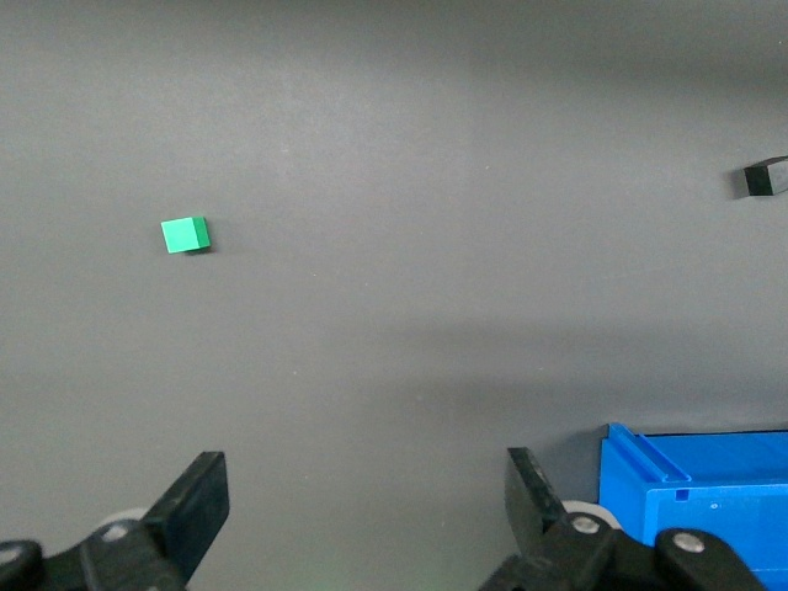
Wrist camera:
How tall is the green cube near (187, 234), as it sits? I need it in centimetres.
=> 3.2cm
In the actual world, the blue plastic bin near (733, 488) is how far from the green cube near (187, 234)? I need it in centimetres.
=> 62.8cm
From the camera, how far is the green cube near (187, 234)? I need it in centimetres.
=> 53.4cm
